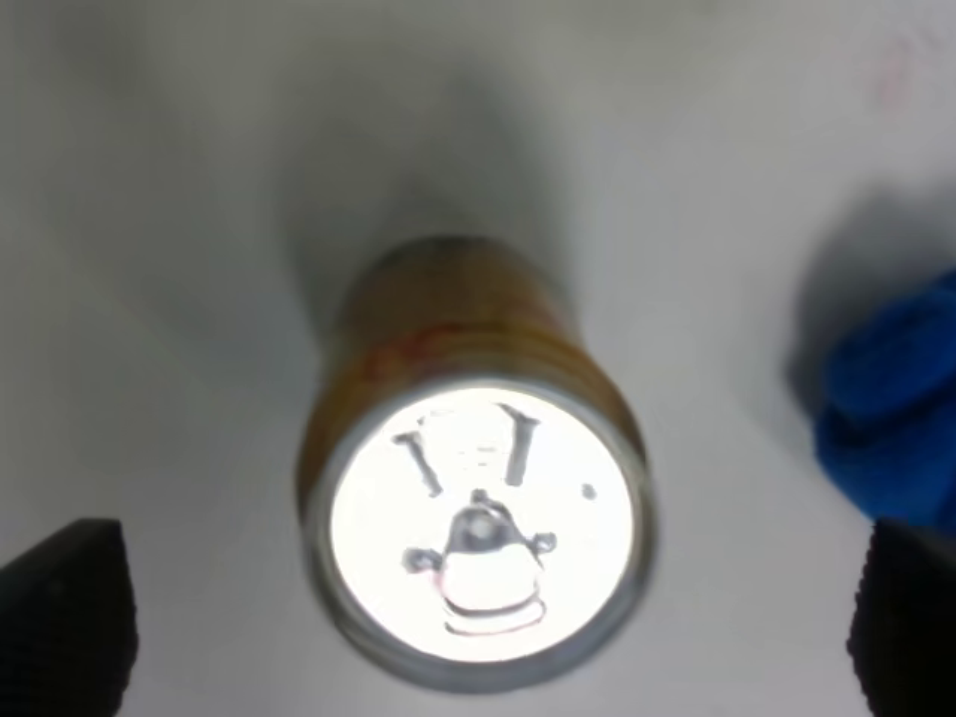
Operator: If I flick the blue cloth @ (888,418) sideways toward whichever left-or-right border of the image is closest, does it go right or left?
Robot: Right.
Operator: If only the right half of the picture were kept, would the part of the blue cloth @ (888,418) be cropped out?
Robot: No.
